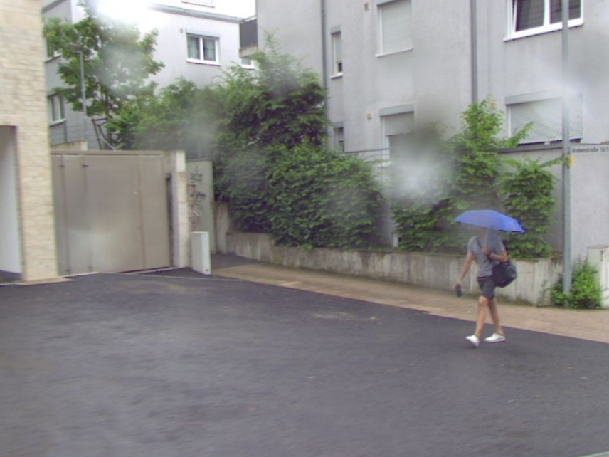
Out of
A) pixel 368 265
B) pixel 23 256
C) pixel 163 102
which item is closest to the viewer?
pixel 23 256

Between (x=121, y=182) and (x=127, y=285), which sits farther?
(x=121, y=182)

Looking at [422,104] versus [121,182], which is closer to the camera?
[121,182]

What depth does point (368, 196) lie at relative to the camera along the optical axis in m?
16.5

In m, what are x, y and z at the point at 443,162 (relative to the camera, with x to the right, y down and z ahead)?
(2.98, -1.35, 15.39)

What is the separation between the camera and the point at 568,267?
1341 cm

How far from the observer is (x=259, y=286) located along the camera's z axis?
14.2 metres

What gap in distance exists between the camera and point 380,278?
1571cm

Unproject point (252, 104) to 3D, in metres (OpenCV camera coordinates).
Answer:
(-1.47, -3.35, 20.02)

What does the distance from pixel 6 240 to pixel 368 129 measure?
9.93 metres

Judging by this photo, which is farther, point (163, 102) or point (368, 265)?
point (163, 102)

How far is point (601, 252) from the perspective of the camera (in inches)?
542

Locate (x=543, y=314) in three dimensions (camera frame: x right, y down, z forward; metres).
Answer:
(4.01, 1.39, 12.00)

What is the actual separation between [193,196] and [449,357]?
10.0m

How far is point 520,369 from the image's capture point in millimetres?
7895

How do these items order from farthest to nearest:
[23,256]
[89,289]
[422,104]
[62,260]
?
[422,104] → [62,260] → [23,256] → [89,289]

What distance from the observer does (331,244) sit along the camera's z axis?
17080mm

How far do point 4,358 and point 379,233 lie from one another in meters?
11.0

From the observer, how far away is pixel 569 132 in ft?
53.4

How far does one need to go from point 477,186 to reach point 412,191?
1.49 metres

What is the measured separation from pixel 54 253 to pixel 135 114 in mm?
9225

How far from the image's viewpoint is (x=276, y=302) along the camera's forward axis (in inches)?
467

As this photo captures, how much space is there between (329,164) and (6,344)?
10601 millimetres
